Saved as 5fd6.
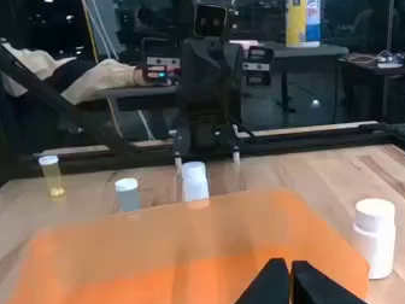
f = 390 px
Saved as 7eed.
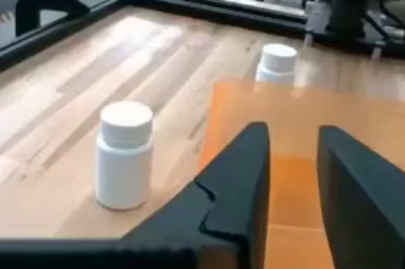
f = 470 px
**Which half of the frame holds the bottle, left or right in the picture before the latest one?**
Right

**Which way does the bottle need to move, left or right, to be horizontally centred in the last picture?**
Right

